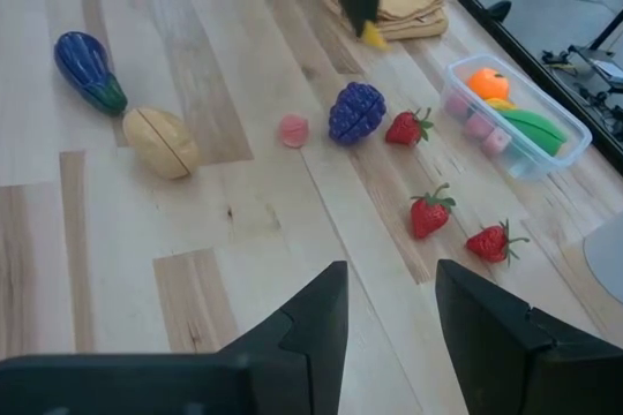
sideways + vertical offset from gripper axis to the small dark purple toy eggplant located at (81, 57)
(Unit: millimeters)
Left by 222 mm, up by 65 mm
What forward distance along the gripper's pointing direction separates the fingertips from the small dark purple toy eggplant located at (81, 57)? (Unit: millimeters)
Around 211 mm
